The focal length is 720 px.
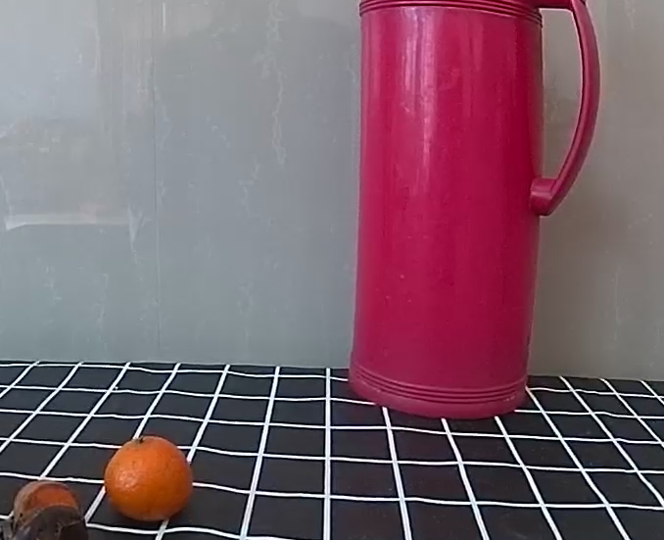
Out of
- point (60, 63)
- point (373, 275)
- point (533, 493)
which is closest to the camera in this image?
point (533, 493)

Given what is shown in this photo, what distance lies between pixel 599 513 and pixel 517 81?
0.883 feet

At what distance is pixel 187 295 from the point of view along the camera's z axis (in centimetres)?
58.9

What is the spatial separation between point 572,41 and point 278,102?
0.814 feet

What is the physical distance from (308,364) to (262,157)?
0.172 meters

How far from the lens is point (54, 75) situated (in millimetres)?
560

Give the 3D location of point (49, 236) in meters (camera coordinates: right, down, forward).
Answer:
(-0.233, -0.033, 0.579)

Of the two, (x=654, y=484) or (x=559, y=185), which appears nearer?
(x=654, y=484)

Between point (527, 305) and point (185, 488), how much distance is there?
278mm

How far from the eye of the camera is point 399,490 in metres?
0.373

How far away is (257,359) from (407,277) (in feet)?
0.567

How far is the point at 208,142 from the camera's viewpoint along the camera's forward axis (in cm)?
57.2

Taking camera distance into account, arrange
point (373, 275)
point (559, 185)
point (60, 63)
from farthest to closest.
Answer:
1. point (60, 63)
2. point (373, 275)
3. point (559, 185)

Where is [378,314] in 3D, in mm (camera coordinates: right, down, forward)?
(32, 30, 501)

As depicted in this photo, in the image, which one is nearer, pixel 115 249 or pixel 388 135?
pixel 388 135

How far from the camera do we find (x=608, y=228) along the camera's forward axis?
1.931ft

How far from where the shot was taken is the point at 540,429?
0.468 meters

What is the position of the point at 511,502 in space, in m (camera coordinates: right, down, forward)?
(0.098, 0.118, 0.365)

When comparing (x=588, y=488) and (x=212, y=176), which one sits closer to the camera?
(x=588, y=488)

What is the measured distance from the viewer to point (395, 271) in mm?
489

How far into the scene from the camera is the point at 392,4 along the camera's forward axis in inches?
18.10

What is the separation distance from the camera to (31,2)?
549 mm

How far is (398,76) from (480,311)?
16.2 centimetres
